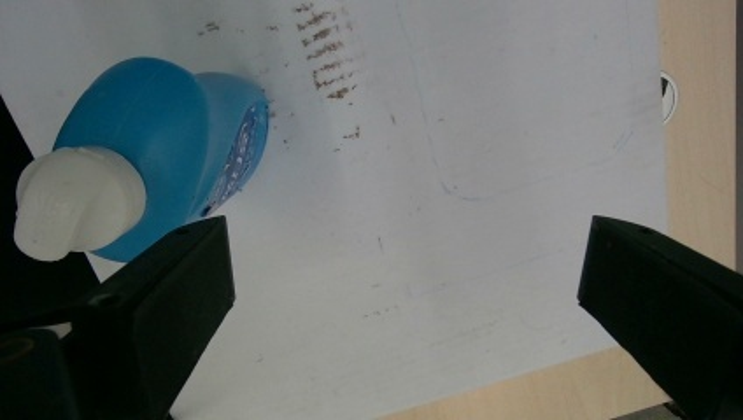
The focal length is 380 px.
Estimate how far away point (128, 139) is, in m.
0.134
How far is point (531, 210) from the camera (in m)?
0.339
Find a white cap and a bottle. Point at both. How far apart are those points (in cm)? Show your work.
White cap: at (81, 196), depth ~ 11.4 cm
Bottle: at (156, 154), depth ~ 13.9 cm
Difference in the image plane ~ 1.9 cm
Depth difference = 13.9 - 11.4 = 2.5 cm
Straight-line distance = sqrt(difference in the image plane**2 + depth difference**2) = sqrt(1.9**2 + 2.5**2) = 3.1 cm
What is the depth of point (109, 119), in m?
0.134
